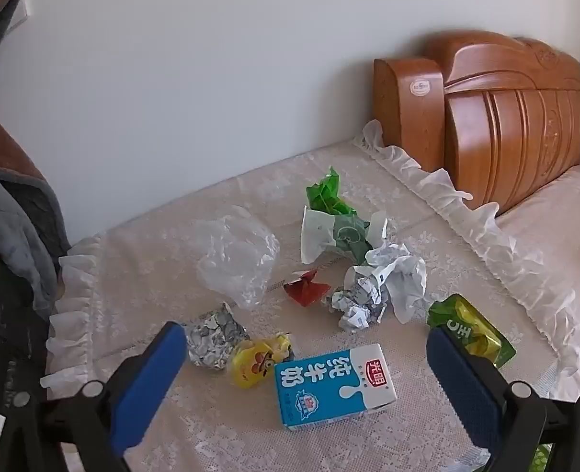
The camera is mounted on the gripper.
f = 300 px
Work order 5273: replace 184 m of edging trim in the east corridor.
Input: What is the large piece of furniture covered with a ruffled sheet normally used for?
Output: Sleeping or resting
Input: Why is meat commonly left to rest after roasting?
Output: Resting helps the meat retain its juices when it is carved.
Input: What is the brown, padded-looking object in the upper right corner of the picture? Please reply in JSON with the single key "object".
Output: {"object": "headboard"}
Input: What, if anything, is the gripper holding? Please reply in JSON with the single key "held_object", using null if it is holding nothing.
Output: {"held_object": null}
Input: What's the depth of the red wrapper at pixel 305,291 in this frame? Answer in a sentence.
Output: It's 0.346 metres away.
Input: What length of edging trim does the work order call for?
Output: The work order calls for 184 m of edging trim.
